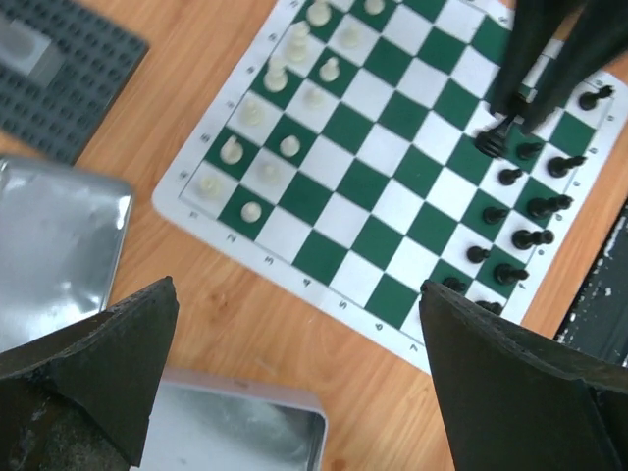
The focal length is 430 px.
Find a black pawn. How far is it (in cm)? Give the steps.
Position in the image: (527, 239)
Edges: (512, 239), (553, 239)
Apparent size = 553 - 512 = 41 px
True size ≈ 3.5 cm
Distance from the camera = focal length * true size / apparent size = 430 * 3.5 / 41 = 36.7 cm
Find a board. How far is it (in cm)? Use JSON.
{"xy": [373, 201], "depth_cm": 37.4}
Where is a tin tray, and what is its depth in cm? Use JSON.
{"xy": [32, 275], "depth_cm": 34.4}
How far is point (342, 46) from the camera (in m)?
0.382
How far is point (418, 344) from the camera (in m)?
0.369
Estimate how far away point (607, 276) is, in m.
0.392
